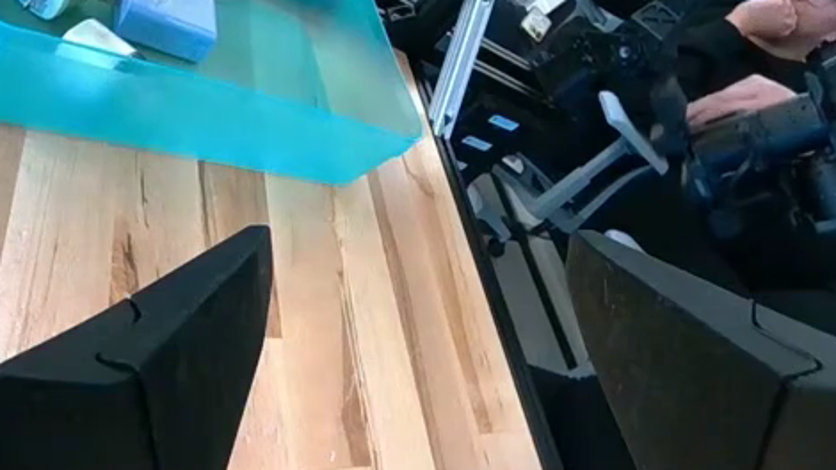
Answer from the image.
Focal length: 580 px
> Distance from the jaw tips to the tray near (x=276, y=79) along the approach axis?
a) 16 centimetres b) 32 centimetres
b
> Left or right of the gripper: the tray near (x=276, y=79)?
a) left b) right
a
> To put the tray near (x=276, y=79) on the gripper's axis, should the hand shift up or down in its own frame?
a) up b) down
b
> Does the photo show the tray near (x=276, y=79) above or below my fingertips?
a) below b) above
b
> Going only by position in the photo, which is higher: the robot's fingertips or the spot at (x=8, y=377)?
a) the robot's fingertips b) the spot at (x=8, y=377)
a
